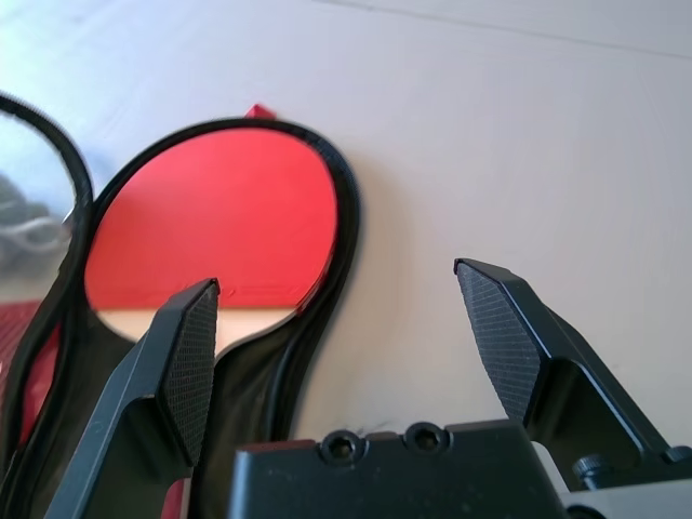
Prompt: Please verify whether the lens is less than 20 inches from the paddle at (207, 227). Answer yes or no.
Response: Yes

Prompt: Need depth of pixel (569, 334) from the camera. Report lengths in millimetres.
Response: 88 millimetres

